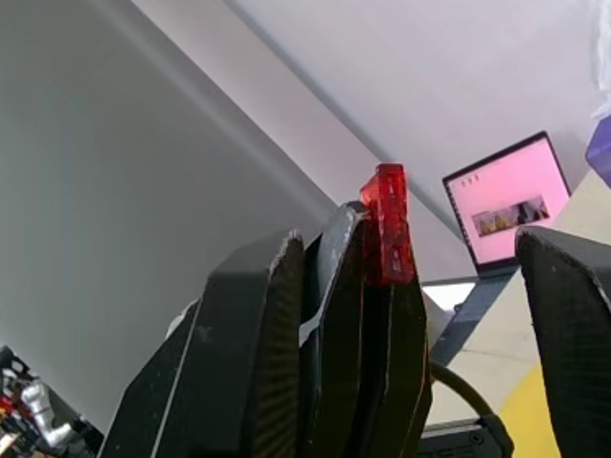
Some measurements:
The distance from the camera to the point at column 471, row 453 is 0.18 meters.
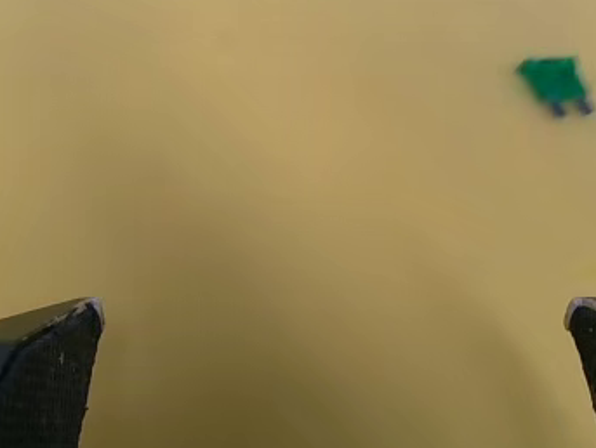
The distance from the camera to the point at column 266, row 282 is 0.14 meters.
